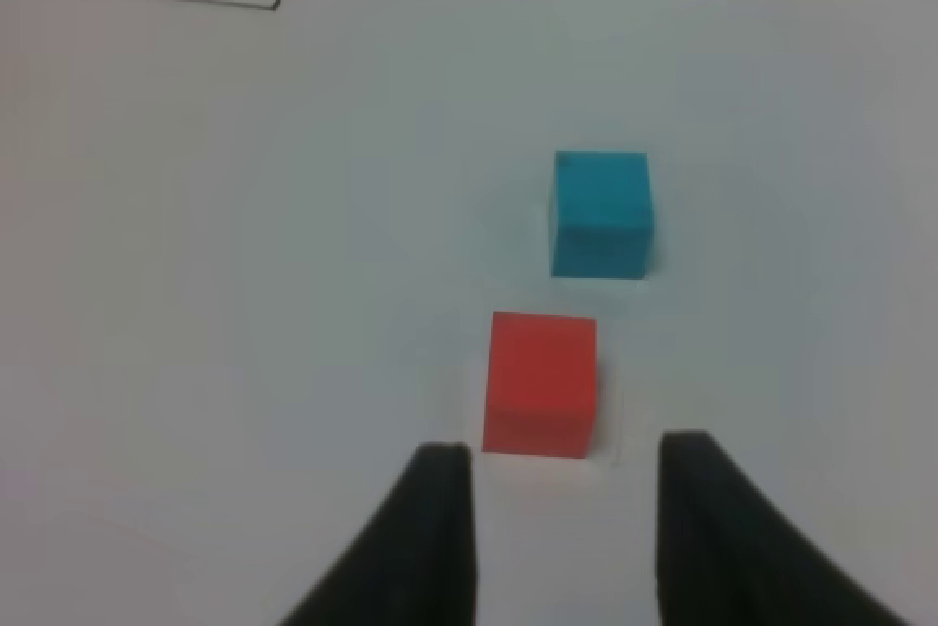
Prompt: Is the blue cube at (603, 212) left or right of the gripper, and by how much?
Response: 0.039 metres to the right, more or less.

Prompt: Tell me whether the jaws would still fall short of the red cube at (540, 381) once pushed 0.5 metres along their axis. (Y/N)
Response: N

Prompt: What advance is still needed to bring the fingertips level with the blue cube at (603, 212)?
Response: 0.282 metres more.

